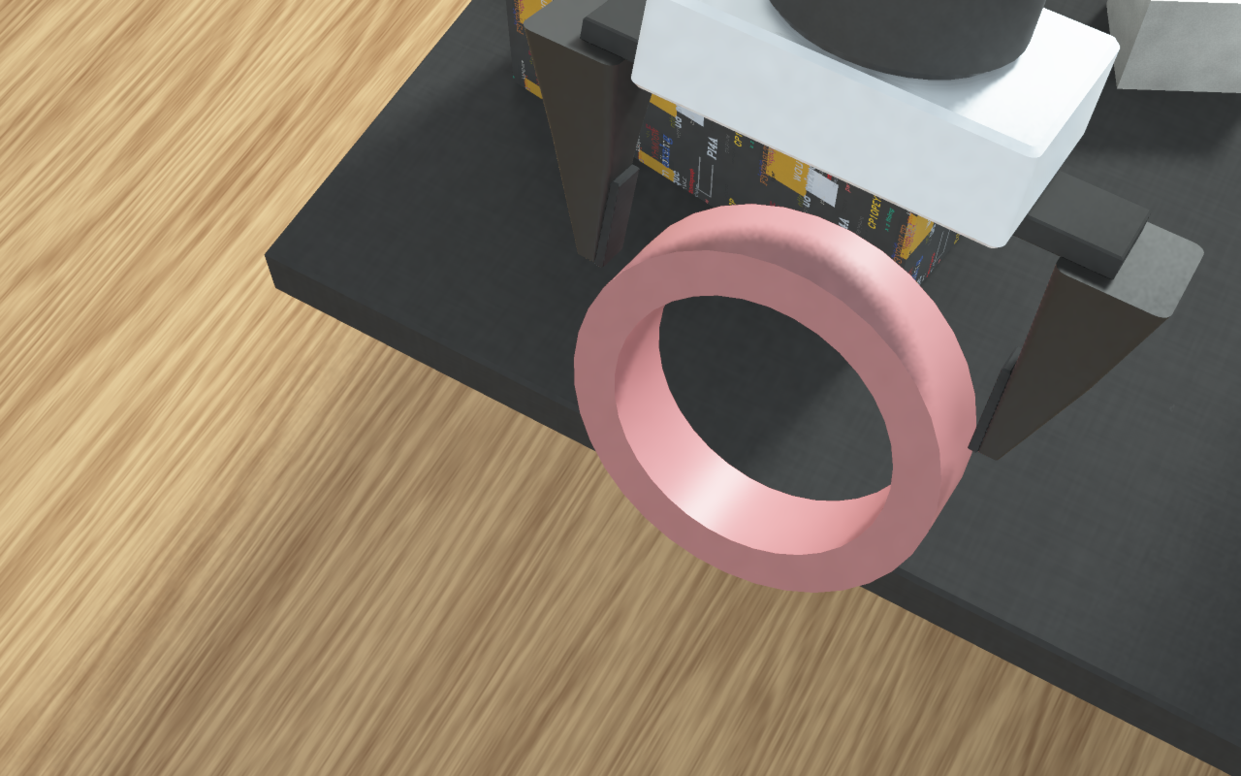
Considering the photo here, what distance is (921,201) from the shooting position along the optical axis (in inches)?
13.17

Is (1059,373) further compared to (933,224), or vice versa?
(933,224)

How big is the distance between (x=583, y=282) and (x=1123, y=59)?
261mm

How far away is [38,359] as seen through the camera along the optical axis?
4.983ft

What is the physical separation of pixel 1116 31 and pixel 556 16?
44.7cm

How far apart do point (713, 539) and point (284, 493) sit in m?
1.058

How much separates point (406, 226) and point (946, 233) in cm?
22.6

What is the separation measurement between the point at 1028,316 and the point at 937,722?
0.724 m

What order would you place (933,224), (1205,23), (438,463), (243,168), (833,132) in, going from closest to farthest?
(833,132)
(933,224)
(1205,23)
(438,463)
(243,168)

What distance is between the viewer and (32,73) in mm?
1684

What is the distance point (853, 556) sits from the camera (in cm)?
41.9

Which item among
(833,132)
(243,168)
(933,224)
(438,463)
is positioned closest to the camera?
(833,132)

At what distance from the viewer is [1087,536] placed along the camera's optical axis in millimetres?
641

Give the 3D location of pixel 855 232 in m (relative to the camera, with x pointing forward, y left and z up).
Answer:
(0.661, -0.093, 0.061)

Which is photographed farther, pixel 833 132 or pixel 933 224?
pixel 933 224

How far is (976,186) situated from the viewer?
32.6 centimetres

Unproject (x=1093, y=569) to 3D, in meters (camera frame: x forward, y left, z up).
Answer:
(0.635, -0.179, -0.069)

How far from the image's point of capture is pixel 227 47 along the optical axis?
5.577 ft

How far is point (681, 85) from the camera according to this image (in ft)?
1.143

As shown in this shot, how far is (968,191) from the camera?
0.328 m

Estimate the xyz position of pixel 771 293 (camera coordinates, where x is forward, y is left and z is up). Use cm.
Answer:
(38.8, -3.5, 2.2)

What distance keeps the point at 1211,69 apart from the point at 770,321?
0.231 m

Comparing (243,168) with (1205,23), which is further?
(243,168)
